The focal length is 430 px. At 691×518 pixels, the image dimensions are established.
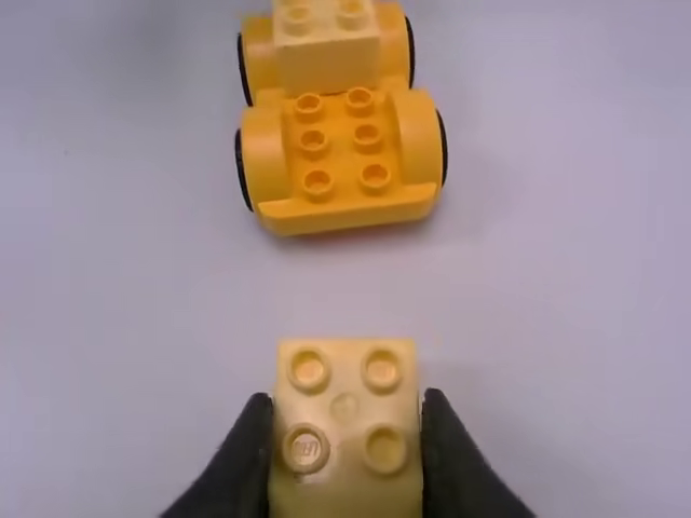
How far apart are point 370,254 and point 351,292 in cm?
1.5

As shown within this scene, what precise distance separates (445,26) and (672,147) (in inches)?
4.16

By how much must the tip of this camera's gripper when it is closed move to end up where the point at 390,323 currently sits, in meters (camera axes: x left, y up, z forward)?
(-0.012, 0.018, 0.028)

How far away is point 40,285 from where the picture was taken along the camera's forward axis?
134mm

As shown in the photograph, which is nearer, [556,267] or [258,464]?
[258,464]

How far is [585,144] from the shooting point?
15.4 cm

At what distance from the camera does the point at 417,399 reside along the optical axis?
8.5cm

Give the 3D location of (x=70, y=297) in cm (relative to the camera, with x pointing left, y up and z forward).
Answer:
(8.7, -1.0, 13.2)

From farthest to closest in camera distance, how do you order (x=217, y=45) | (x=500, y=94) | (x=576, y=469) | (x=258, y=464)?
(x=217, y=45) → (x=500, y=94) → (x=576, y=469) → (x=258, y=464)

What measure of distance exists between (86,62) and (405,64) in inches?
5.84

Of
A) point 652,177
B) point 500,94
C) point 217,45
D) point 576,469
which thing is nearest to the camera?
point 576,469

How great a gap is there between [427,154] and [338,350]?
6.2 cm

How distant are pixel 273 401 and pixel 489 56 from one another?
0.167 metres

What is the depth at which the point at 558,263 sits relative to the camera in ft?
0.428

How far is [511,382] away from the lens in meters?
0.113

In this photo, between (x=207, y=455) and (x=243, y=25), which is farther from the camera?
(x=243, y=25)

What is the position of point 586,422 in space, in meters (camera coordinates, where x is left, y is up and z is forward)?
(-0.062, -0.041, 0.108)

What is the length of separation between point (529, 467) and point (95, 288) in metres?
0.135

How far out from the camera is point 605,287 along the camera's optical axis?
12.6 cm

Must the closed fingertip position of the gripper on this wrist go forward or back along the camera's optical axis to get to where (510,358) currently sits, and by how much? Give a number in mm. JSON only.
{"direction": "forward", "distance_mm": 22}

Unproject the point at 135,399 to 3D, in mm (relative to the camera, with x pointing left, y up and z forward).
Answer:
(58, -37, 115)

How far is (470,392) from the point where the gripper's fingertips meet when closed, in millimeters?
37

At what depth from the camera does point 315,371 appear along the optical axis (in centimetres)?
8.7

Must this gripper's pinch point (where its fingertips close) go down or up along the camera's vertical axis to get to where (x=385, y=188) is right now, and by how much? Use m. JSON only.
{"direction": "up", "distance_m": 0.056}

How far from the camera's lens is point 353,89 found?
0.428ft

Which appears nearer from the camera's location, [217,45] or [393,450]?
[393,450]

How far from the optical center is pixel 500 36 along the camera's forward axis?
0.611 ft
